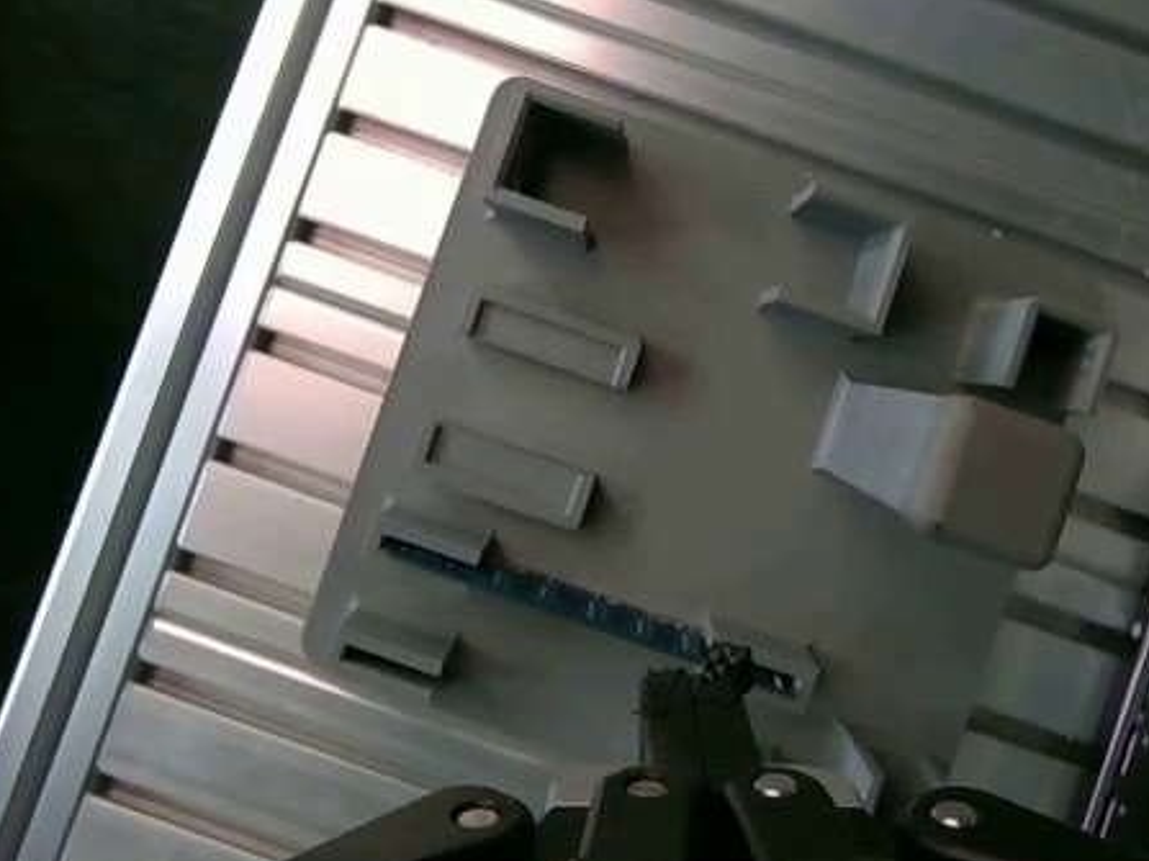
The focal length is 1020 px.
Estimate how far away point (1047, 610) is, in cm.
34.5
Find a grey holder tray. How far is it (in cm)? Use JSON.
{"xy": [589, 499], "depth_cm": 33.7}
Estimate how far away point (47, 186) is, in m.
1.189
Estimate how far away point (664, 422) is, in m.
0.339
